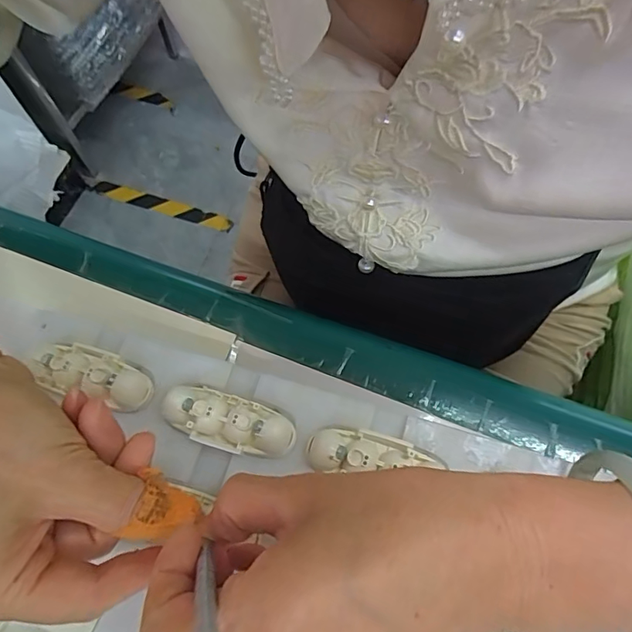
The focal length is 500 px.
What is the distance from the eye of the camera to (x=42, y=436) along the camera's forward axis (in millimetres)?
165

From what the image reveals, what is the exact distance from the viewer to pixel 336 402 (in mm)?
240

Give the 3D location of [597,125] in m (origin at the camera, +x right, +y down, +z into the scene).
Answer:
(0.114, -0.077, 0.202)

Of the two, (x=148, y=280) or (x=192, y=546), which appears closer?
(x=192, y=546)

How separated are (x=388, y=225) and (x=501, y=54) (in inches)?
3.94

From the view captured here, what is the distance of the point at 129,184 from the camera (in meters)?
1.358

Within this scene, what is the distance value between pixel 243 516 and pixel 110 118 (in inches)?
59.70

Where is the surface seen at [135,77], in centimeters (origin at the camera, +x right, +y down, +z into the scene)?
(-54.3, -71.7, 149.6)

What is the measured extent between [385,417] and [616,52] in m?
0.174

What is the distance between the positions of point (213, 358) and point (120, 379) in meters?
0.047

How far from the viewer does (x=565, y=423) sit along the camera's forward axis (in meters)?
0.259

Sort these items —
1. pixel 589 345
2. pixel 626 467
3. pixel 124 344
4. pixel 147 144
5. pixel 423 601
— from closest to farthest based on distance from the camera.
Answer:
pixel 423 601 < pixel 626 467 < pixel 124 344 < pixel 589 345 < pixel 147 144

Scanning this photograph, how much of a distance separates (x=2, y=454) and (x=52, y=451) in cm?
1.5

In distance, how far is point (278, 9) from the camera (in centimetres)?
18.6

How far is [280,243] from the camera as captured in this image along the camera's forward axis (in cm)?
41.1

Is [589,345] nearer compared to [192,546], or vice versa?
[192,546]

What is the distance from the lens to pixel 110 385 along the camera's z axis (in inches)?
9.15

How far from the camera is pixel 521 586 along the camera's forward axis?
14.3cm

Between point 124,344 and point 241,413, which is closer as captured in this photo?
point 241,413

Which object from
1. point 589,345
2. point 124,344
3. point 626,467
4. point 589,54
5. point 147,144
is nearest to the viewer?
point 626,467

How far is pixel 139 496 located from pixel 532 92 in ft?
0.731

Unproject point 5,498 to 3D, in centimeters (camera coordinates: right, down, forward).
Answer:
(-9.7, 5.7, 15.5)

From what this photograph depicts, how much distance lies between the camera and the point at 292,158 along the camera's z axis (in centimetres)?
25.9
